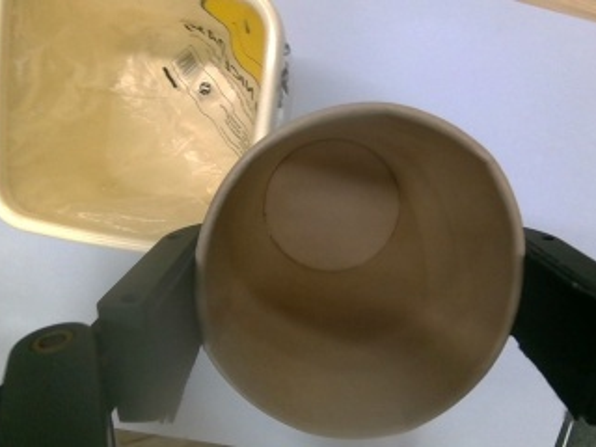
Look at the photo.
<question>How far apart, point to point, are the tan paper cup seen at (358, 270) and the spot at pixel (338, 211) in m?</question>
<answer>0.024 m</answer>
<question>Please tell me the depth of the spot at pixel (589, 375) as seen from the camera. Report lengths in m.</question>
<answer>0.066 m</answer>
<question>nearer the camera? the spot at pixel (382, 237) or the spot at pixel (270, 28)</question>
<answer>The spot at pixel (382, 237)</answer>
